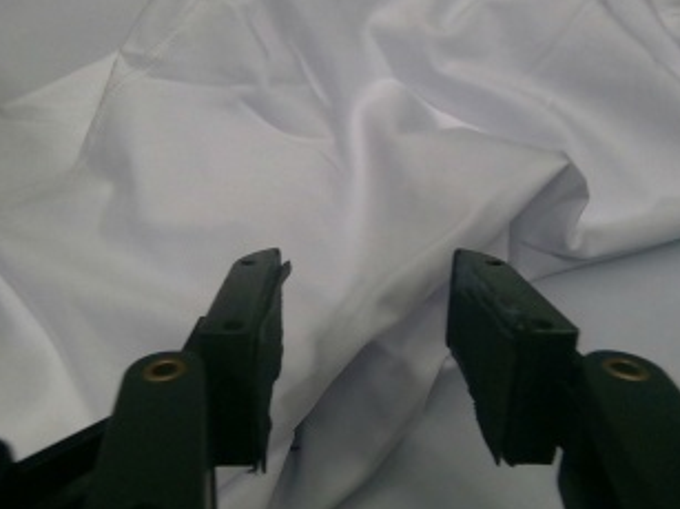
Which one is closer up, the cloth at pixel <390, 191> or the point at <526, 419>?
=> The point at <526, 419>
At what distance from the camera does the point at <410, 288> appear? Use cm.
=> Roughly 12.0 centimetres
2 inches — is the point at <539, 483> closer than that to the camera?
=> No
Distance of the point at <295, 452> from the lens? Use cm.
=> Roughly 10.7 centimetres
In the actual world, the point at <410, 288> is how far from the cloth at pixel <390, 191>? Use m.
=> Roughly 0.046 metres
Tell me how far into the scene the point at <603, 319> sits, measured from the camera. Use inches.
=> Roughly 5.8 inches
